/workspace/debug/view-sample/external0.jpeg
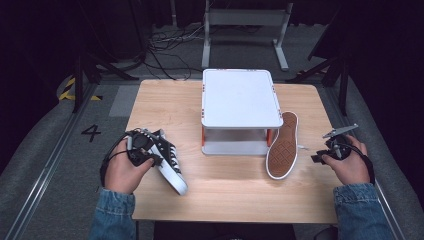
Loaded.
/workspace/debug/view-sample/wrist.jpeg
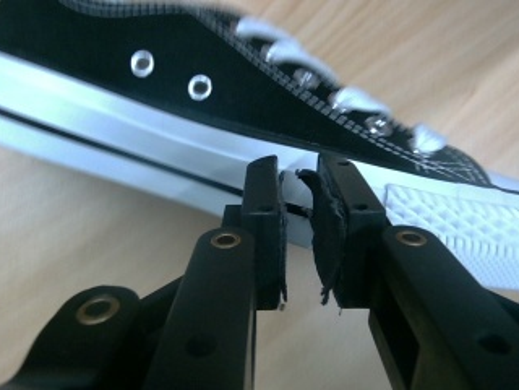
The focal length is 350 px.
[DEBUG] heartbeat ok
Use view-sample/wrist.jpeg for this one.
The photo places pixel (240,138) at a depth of 13.1 centimeters.
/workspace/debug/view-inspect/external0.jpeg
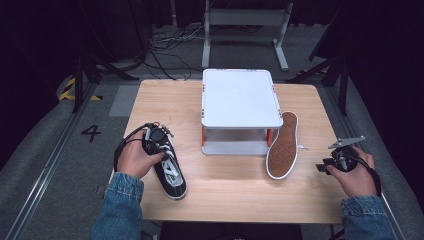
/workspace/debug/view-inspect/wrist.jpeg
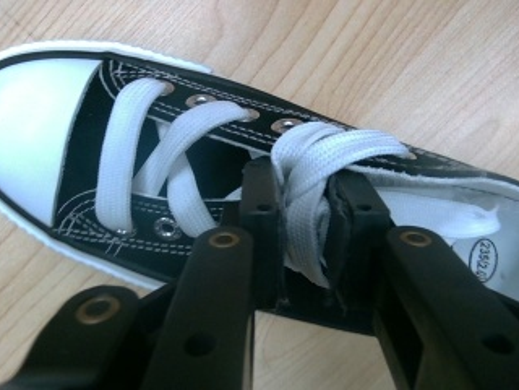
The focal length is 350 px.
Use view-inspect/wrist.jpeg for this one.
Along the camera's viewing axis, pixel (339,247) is 9.0 centimeters out.
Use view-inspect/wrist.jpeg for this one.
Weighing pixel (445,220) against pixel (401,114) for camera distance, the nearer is pixel (445,220).
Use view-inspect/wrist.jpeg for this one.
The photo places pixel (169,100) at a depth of 13.0 centimeters.
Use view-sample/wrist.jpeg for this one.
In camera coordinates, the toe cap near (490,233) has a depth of 12.8 centimeters.
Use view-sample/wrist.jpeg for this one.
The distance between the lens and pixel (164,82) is 12.9 centimeters.
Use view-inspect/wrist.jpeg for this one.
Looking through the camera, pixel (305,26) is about 16.3 centimeters away.
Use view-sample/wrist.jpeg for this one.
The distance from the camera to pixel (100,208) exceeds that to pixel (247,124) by 5.9 centimeters.
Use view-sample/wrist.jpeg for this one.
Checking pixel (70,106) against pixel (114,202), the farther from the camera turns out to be pixel (114,202).
